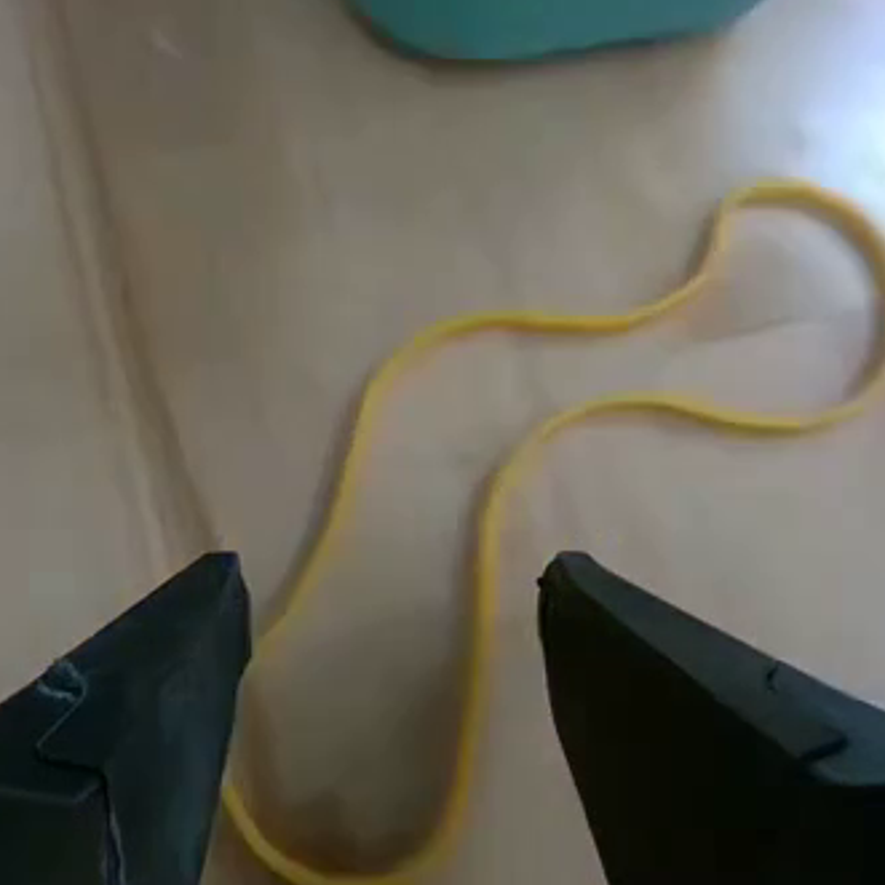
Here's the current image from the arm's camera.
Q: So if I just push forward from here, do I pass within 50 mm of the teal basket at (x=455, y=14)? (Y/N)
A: N
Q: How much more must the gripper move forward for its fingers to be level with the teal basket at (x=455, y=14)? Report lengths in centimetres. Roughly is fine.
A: 6 cm along the approach axis.
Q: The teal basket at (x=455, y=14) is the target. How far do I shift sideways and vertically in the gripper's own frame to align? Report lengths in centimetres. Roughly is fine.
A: Go 1 cm right and 7 cm up.
